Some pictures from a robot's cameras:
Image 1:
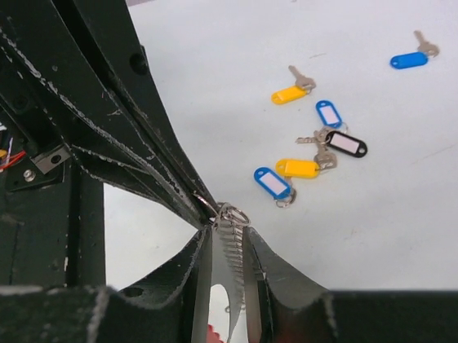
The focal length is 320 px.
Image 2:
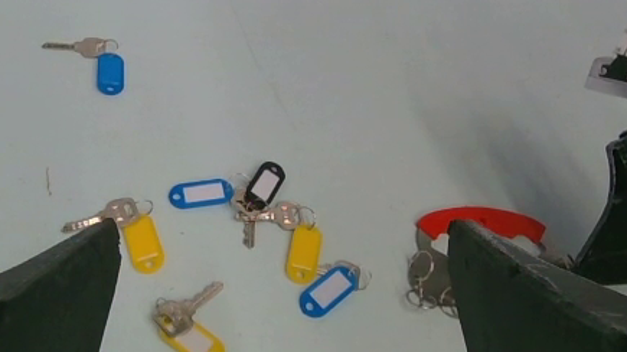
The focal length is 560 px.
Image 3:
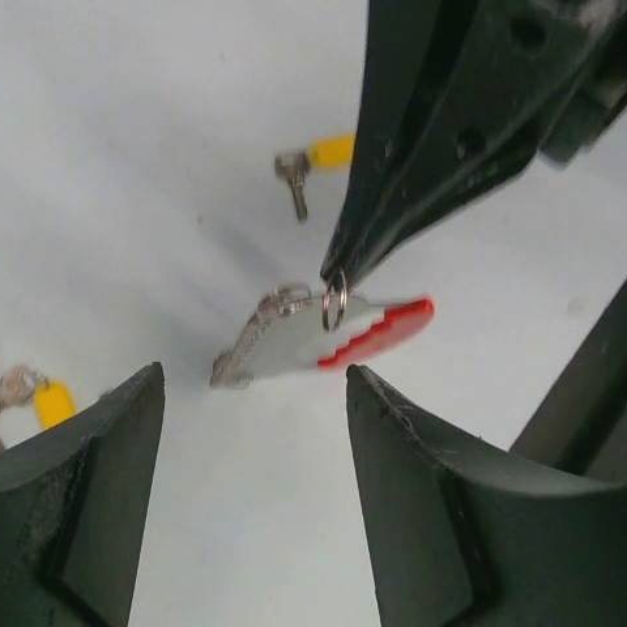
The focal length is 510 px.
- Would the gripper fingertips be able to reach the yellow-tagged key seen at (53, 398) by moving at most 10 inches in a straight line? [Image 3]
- Yep.
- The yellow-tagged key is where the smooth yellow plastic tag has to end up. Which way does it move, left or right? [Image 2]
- Left.
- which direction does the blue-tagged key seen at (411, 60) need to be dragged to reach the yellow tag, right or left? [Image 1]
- Left.
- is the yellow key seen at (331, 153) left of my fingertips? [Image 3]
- Nope.
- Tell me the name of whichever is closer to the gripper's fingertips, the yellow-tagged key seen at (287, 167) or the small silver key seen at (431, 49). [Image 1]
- The yellow-tagged key.
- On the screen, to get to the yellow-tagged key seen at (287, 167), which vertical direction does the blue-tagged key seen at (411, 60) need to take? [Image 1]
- Down.
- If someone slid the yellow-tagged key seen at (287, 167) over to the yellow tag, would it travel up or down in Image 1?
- Up.
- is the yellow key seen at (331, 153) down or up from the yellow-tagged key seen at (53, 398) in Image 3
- Up.
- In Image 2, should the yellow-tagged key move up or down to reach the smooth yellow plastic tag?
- Up.
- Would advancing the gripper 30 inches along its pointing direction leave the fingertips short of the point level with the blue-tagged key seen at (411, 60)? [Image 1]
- Nope.
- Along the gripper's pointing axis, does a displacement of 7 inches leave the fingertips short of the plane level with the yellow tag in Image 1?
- Yep.
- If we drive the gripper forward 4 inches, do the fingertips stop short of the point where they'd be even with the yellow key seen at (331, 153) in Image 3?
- Yep.
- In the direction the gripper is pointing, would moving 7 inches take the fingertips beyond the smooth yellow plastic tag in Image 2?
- Yep.
